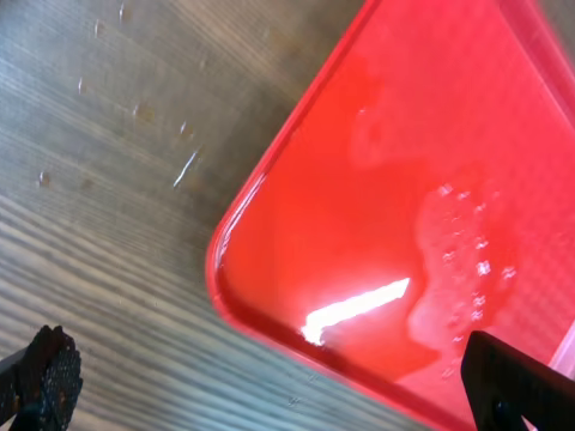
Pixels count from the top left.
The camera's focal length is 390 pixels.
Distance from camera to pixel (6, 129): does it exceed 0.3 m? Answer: No
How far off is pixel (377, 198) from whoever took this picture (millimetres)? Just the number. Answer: 268
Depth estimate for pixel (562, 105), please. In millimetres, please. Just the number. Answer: 334
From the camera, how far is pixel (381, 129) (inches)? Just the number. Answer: 10.2
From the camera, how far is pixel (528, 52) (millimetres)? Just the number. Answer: 305
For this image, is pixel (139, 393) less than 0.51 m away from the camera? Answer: Yes
